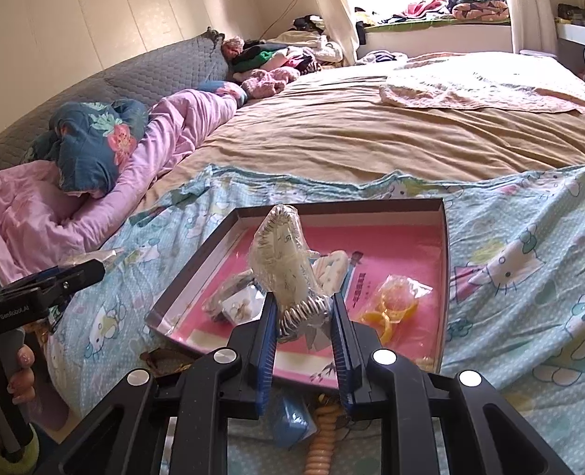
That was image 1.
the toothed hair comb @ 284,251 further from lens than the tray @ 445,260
No
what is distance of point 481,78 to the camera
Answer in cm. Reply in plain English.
Somewhere near 70.2 centimeters.
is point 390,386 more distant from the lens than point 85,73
No
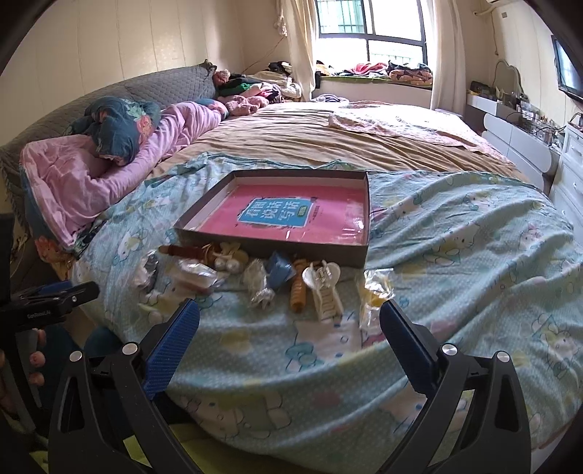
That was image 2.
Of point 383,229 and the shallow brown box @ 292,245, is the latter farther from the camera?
No
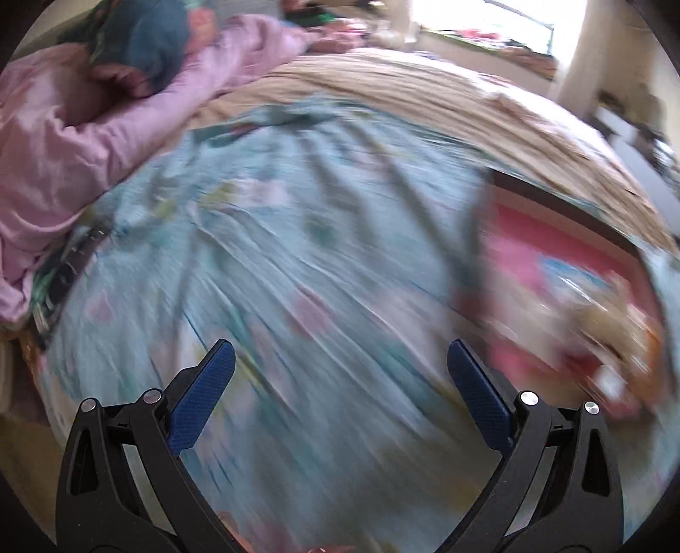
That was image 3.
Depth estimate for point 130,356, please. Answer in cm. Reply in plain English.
Estimated at 12.8 centimeters.
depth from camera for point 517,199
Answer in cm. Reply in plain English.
Close to 22.8 centimeters.
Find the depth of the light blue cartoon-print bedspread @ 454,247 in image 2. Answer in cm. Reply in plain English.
Around 27.8 centimeters.
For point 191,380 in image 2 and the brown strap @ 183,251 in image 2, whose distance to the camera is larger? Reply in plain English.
The brown strap @ 183,251 in image 2 sits farther back.
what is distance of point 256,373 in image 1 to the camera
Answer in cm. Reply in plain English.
Point 256,373 in image 1 sits about 7.4 centimeters away.
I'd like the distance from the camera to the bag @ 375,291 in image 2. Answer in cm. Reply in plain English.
It's roughly 23.2 centimeters from the lens.
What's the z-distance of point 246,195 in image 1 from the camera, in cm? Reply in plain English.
Depth: 54.7 centimeters.
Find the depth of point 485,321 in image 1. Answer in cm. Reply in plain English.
Close to 20.4 centimeters.
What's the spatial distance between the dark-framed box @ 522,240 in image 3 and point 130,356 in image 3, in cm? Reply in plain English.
Around 34.2 centimeters, point to point.
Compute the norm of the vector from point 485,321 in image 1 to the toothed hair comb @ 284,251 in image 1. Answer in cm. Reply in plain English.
I'd say 20.0 centimeters.
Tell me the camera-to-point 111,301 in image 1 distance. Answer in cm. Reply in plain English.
It's about 41.0 centimeters away.
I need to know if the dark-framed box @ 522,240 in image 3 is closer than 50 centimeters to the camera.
Yes
